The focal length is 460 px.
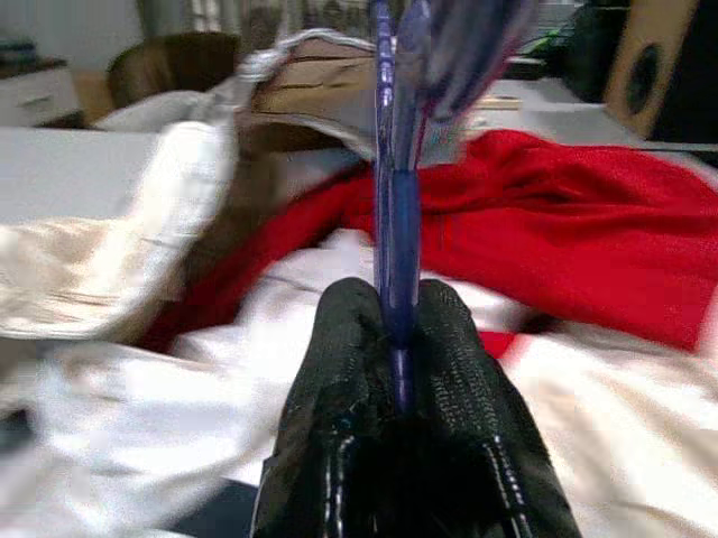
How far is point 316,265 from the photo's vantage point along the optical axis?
0.268 meters

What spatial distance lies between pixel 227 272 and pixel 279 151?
0.278ft

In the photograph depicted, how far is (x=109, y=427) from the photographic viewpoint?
190mm

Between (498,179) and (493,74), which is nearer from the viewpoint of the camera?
(493,74)

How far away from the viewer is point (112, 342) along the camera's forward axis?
0.209m

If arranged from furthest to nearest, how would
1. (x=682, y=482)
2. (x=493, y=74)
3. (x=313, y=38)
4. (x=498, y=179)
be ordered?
(x=498, y=179) > (x=313, y=38) > (x=682, y=482) > (x=493, y=74)

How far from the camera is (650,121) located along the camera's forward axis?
69.7 centimetres

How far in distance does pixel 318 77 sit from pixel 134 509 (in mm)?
223

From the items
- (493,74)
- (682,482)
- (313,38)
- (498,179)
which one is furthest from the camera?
(498,179)

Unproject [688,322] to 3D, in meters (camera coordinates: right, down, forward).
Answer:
(0.151, 0.025, 0.211)

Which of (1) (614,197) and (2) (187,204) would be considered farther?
(1) (614,197)

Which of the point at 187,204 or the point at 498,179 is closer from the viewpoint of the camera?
the point at 187,204

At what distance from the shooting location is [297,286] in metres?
0.265

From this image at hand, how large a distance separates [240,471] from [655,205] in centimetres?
30.9

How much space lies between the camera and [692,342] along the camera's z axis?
0.200 metres

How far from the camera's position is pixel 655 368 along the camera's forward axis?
0.640 ft

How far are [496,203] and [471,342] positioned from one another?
24.8 cm

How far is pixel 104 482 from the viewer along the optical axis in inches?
7.20

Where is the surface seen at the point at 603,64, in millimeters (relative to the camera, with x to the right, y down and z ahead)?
(458, -388, 866)

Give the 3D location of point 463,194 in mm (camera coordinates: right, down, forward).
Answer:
(65, -47, 294)

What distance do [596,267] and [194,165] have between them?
22.9cm

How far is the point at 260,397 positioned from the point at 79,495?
3.22 inches

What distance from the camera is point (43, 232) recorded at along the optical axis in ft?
0.791
